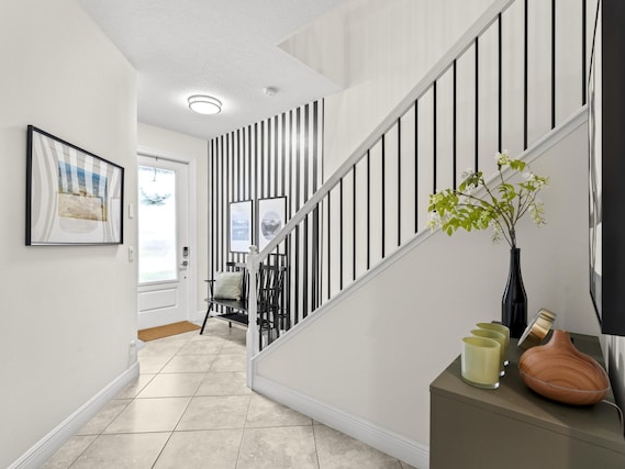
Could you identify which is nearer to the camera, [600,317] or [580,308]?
[600,317]

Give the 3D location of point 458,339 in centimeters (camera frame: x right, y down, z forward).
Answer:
(73, 52, 160)

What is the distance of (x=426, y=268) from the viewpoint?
5.51 ft

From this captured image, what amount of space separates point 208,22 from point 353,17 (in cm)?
169

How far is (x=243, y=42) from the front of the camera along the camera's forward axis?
2.48 meters

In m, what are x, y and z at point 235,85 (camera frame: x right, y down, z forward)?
(-0.75, -1.46, 3.17)

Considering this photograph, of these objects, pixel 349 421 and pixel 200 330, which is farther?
pixel 200 330

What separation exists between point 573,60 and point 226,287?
12.9 feet

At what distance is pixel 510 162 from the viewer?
4.32 feet

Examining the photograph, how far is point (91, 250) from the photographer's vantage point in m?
2.30

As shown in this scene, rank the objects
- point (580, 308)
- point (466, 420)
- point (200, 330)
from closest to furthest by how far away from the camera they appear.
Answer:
point (466, 420) → point (580, 308) → point (200, 330)

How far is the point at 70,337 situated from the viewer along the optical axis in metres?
2.08

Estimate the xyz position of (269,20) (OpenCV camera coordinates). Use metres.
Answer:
(-0.30, -1.49, 2.25)

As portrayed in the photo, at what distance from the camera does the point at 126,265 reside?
275 cm

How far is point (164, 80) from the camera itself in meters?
3.04

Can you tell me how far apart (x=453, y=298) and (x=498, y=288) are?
0.68 ft

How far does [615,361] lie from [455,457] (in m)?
0.59

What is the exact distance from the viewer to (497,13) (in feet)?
4.88

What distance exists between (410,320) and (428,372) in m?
0.28

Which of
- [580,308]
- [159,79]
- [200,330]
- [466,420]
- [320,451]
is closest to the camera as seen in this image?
[466,420]

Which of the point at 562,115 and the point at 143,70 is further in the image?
the point at 143,70

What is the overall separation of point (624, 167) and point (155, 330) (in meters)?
4.79

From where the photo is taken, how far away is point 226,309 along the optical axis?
4526 mm
